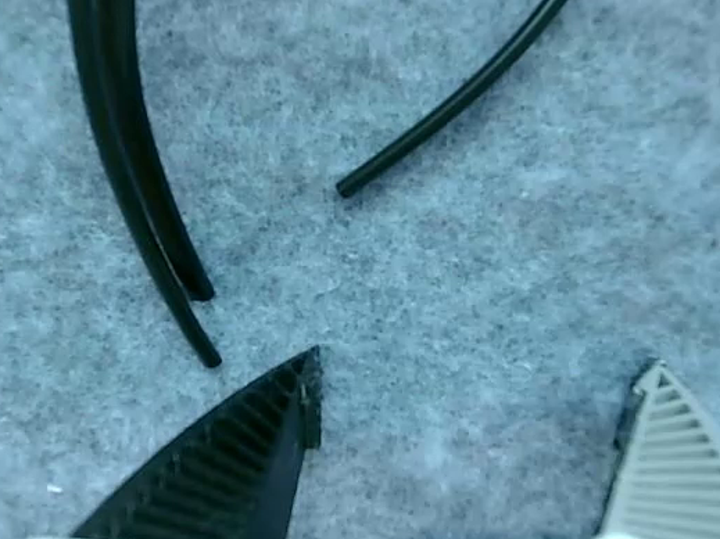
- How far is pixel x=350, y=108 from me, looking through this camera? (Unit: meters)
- Approximately 0.110 meters
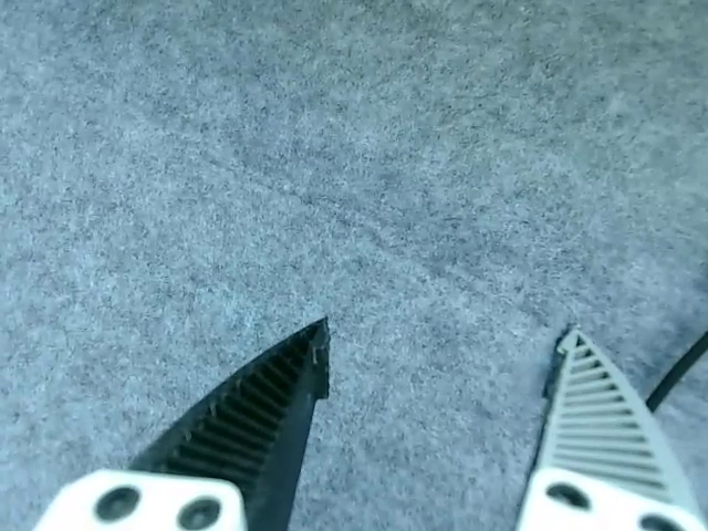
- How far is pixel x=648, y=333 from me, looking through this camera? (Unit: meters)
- Approximately 0.157 meters
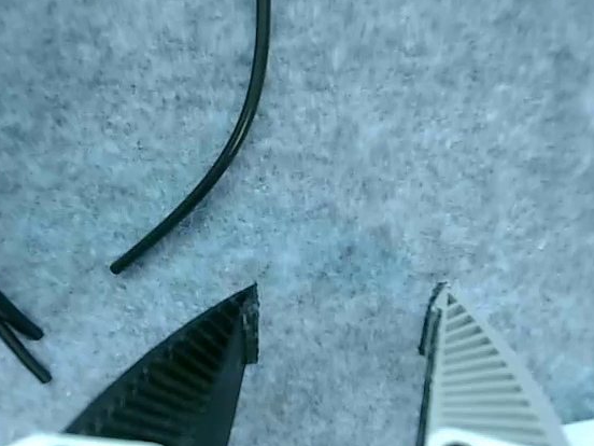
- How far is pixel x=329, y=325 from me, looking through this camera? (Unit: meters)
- Approximately 0.134 meters
